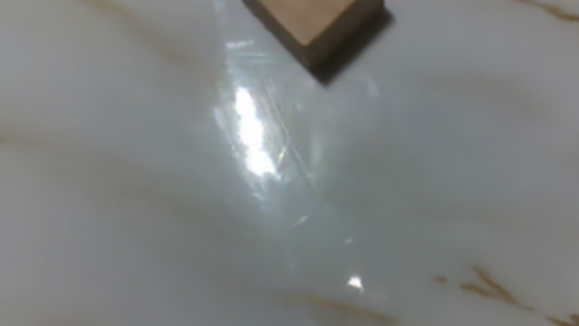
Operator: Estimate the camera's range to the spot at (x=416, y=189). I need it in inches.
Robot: 8.9 inches.
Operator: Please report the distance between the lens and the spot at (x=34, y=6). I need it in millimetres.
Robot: 242 millimetres.
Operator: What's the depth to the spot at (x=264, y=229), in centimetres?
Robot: 22.9 centimetres.
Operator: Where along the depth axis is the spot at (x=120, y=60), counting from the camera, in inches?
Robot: 9.4 inches.
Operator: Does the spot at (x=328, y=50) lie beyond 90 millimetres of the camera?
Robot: Yes.
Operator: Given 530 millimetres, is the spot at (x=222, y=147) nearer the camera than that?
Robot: Yes.
